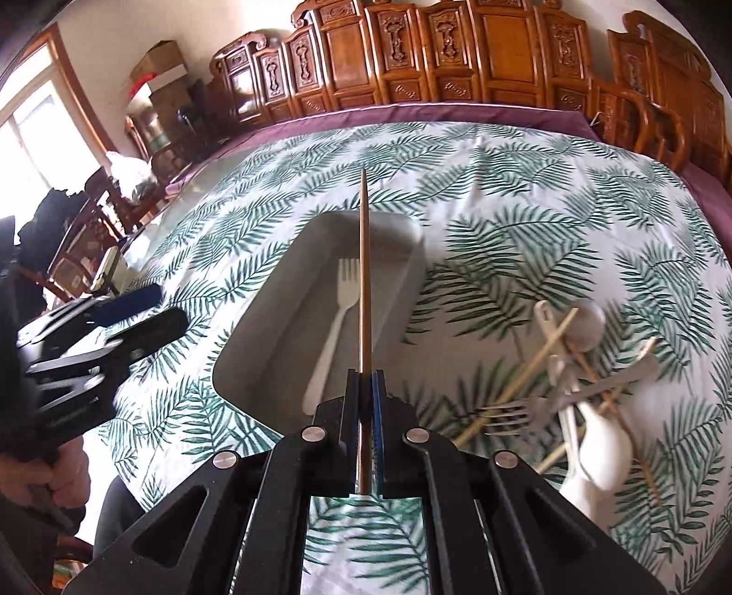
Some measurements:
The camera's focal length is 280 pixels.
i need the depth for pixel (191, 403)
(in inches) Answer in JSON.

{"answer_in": 9.8}

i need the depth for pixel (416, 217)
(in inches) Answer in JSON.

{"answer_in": 13.0}

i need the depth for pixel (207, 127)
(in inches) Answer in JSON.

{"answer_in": 53.3}

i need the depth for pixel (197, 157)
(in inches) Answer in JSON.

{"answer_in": 53.7}

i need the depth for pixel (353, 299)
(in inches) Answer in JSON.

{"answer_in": 10.6}

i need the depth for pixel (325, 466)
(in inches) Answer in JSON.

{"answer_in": 2.7}

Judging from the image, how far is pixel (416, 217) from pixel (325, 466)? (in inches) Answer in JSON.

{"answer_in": 12.0}

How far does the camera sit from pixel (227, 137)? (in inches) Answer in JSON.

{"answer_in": 58.2}

